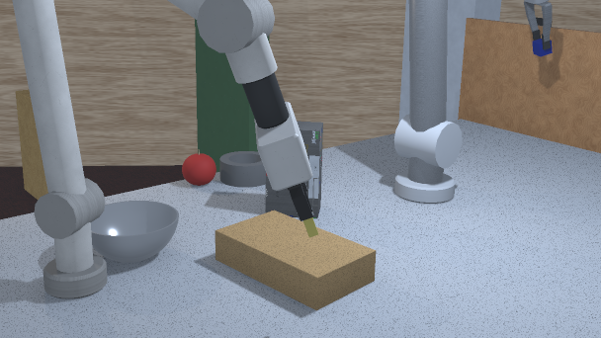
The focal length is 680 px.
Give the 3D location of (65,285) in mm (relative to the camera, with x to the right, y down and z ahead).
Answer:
(-339, 167, 1004)

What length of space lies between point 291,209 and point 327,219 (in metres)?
0.074

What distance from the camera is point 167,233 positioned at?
111.4 centimetres

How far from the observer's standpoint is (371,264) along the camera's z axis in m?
1.065

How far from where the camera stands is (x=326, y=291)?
0.999 meters

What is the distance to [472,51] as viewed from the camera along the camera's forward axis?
2047 mm

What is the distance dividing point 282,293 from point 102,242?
29.4cm

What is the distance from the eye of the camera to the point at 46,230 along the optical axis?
0.993m

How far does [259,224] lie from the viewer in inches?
45.45

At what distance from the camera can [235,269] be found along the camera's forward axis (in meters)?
1.111

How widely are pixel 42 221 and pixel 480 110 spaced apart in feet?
4.703

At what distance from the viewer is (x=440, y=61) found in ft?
4.379

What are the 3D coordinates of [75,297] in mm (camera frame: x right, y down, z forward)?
(-327, 188, 1014)

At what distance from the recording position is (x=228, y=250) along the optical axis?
1114 mm

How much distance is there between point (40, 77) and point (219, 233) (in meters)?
0.371

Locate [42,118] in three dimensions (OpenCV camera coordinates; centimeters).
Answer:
(-35.7, -7.1, 95.2)
